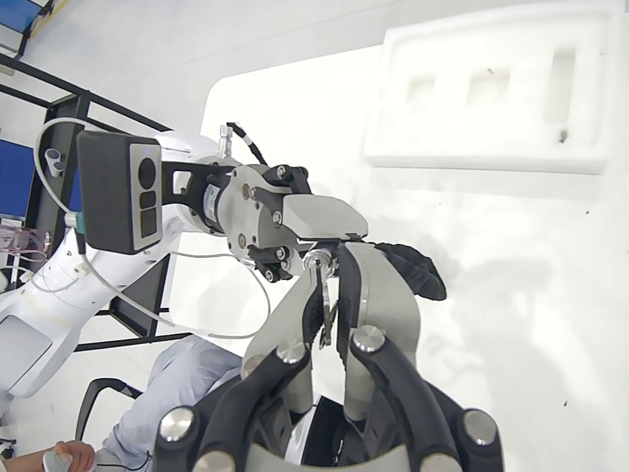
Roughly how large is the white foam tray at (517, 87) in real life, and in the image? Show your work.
True size ≈ 30.5 cm
Opposite edges: (379, 78), (618, 86)
Size in pixels = √((618 - 379)² + (86 - 78)²) = 239 px
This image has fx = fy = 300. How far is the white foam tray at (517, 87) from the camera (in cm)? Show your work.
Distance = focal length × true size / size in pixels = 300 × 30.5 / 239 = 38.3 cm
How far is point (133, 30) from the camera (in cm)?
230.6
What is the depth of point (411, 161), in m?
0.440
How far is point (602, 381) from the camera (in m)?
0.328
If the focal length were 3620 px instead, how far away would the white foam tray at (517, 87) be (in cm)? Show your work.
Distance = focal length × true size / size in pixels = 3620 × 30.5 / 239 = 462.0 cm
